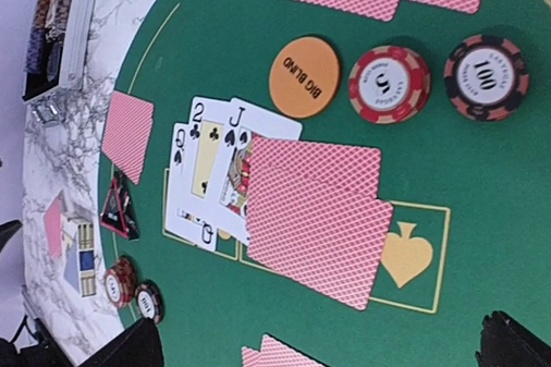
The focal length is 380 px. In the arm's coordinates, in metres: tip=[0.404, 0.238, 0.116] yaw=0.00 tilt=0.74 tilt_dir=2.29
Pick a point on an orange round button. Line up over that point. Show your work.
Orange round button: at (304, 74)
Where the gripper would land: (424, 268)
Gap right in the picture ≈ -0.068 m
Gap up in the picture ≈ 0.108 m
Picture right, in the arm's axes = (cos(yaw), sin(yaw)) = (cos(0.00), sin(0.00)) = (1.000, 0.000)
Picture up, in the arm's axes = (-sin(yaw), cos(yaw)) = (0.000, 1.000)
Move = gap right * picture right + gap up * picture up = -0.068 * (1.000, 0.000) + 0.108 * (0.000, 1.000) = (-0.068, 0.108) m
Goal = tip + move = (0.404, 0.238) + (-0.068, 0.108) = (0.336, 0.346) m
Length of the move = sqrt((-0.068)^2 + 0.108^2) = 0.128 m
Lined up to begin with (within 0.02 m)? 0.128 >= 0.02, so no
